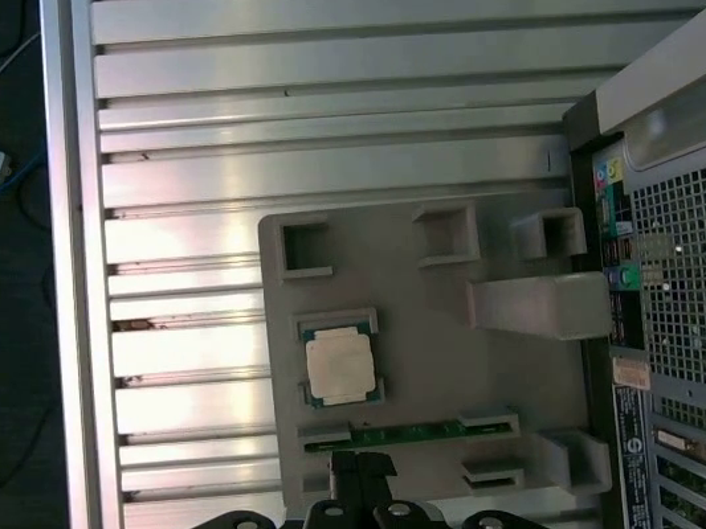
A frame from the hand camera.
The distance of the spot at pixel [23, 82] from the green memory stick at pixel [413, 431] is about 122.9 centimeters.
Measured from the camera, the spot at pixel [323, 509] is 11.3 centimeters away.
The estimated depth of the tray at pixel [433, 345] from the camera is 36.6 centimeters.
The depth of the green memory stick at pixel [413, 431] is 35.3 centimeters.
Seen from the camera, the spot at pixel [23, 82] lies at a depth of 114.1 centimeters.
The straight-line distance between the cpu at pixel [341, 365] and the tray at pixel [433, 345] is 6.8 centimeters.
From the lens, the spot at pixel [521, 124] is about 38.6 centimeters away.
